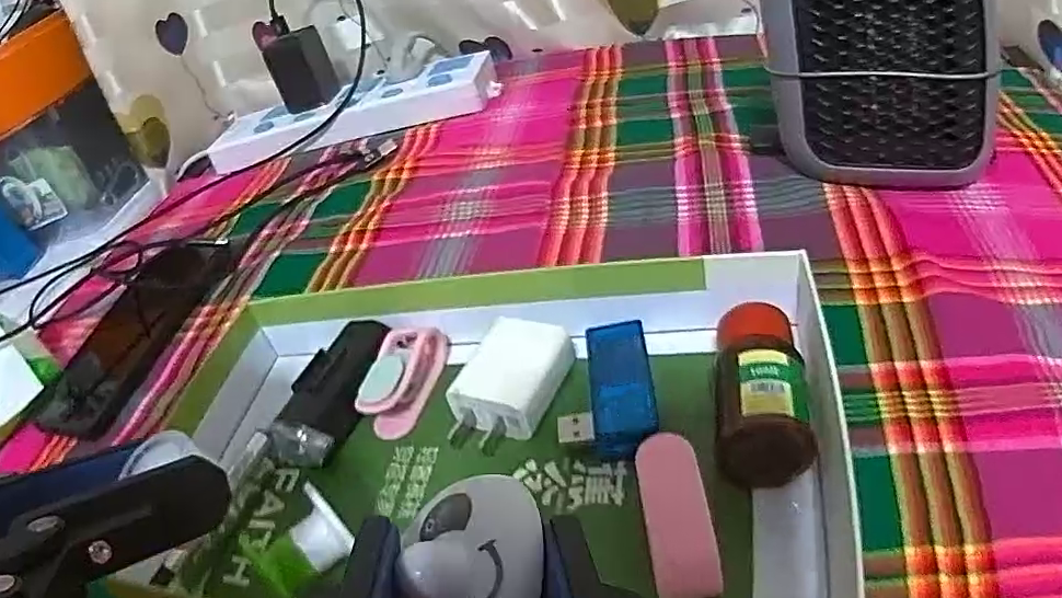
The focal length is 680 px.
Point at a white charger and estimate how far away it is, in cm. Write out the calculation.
Pixel: (518, 370)
Edge pixels: (468, 363), (547, 407)
Apparent size = √((547 - 468)² + (407 - 363)²) = 90 px
Actual size ≈ 3.3 cm
Distance = focal length × actual size / apparent size = 680 × 3.3 / 90 = 24.9 cm
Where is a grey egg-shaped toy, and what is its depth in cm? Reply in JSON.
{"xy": [475, 549], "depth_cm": 10.9}
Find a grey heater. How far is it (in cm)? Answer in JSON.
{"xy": [877, 4], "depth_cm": 21.5}
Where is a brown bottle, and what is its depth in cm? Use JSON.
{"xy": [768, 445], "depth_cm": 17.6}
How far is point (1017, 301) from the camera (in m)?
0.203
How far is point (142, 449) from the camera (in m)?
0.161
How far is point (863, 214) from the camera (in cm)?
26.2
